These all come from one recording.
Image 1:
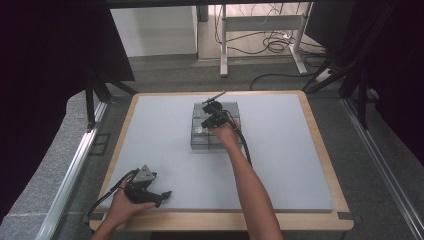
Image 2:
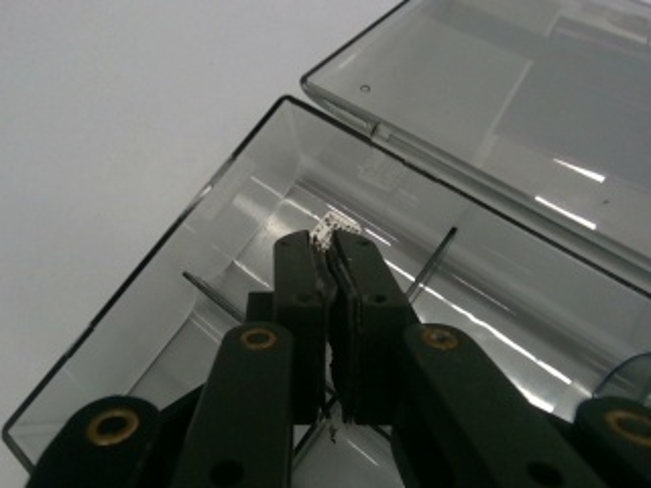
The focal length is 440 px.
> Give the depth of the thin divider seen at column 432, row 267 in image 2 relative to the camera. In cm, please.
15.0 centimetres.
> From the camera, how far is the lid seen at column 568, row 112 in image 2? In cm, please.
17.1 centimetres.
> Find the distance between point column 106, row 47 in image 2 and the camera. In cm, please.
20.9 centimetres.
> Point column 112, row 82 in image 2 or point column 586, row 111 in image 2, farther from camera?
Point column 112, row 82 in image 2.
